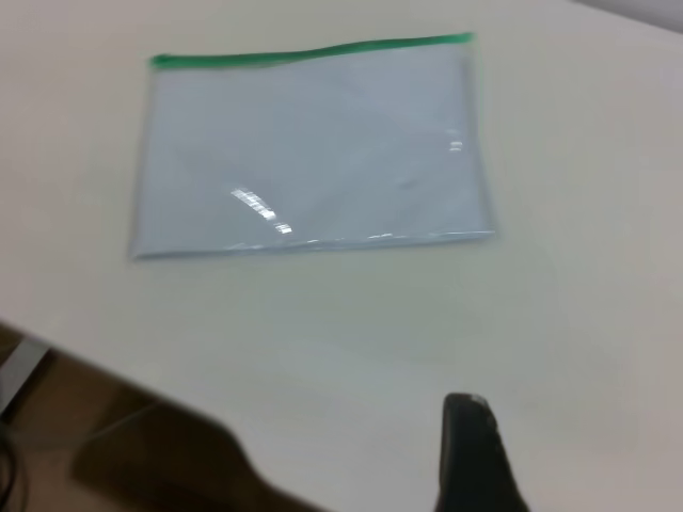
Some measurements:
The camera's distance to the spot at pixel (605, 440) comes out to 43.4 cm.
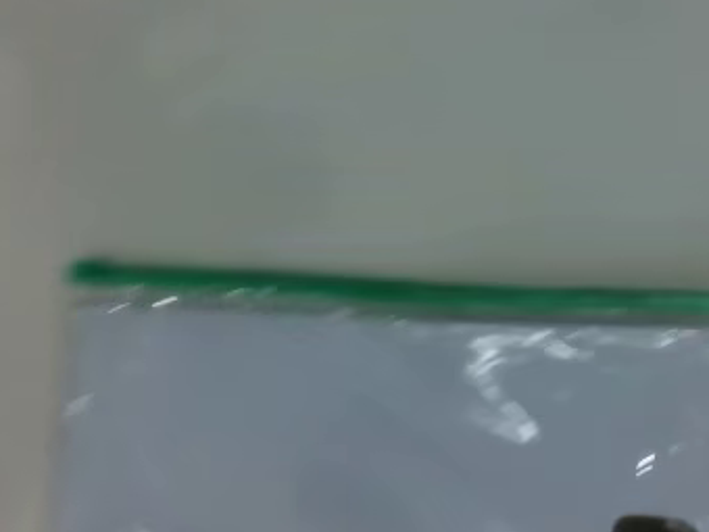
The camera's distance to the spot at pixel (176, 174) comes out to 54.1 cm.
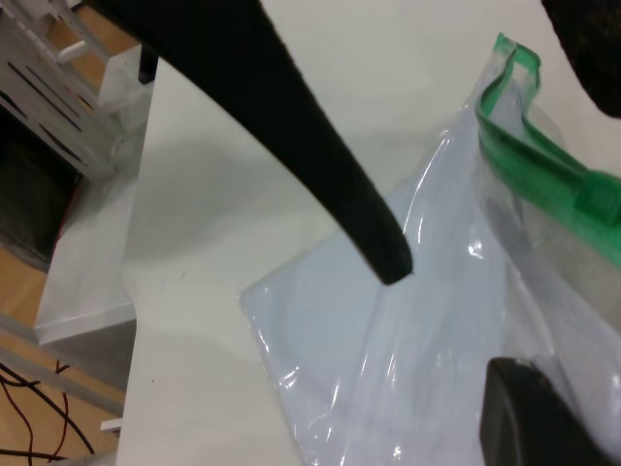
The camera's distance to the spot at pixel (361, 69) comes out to 41.4 cm.
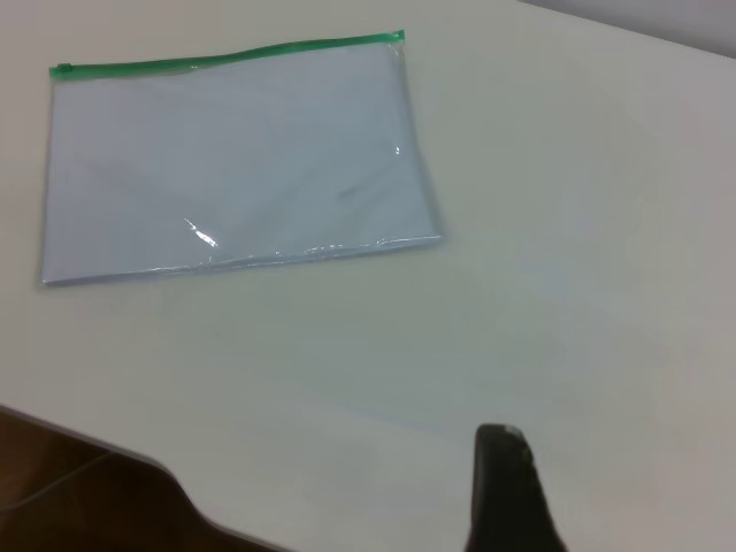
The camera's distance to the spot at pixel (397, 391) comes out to 45.1 cm.
